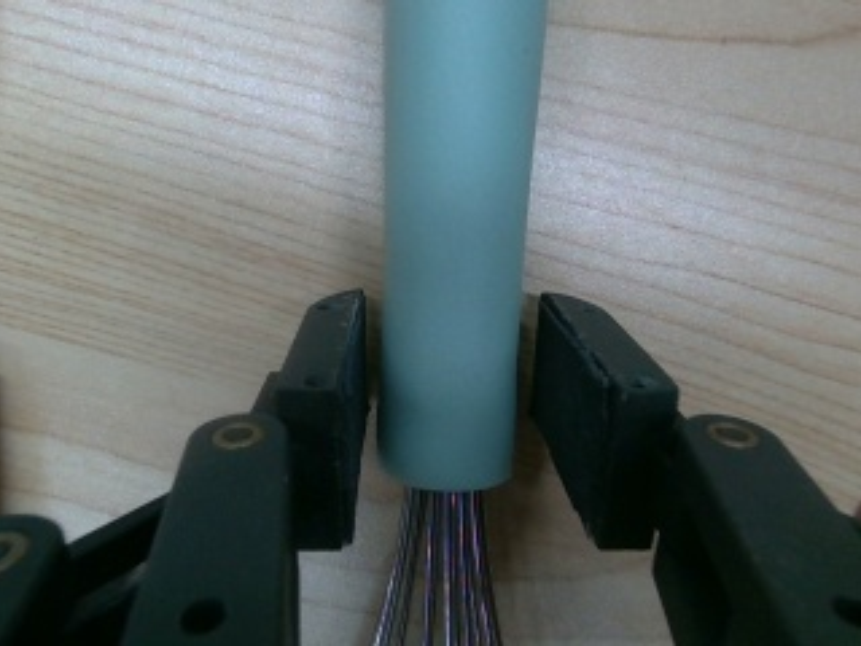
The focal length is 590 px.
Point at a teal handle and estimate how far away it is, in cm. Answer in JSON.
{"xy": [461, 44], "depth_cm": 7.1}
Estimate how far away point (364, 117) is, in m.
0.104
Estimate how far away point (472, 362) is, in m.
0.079
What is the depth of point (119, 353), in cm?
10.9
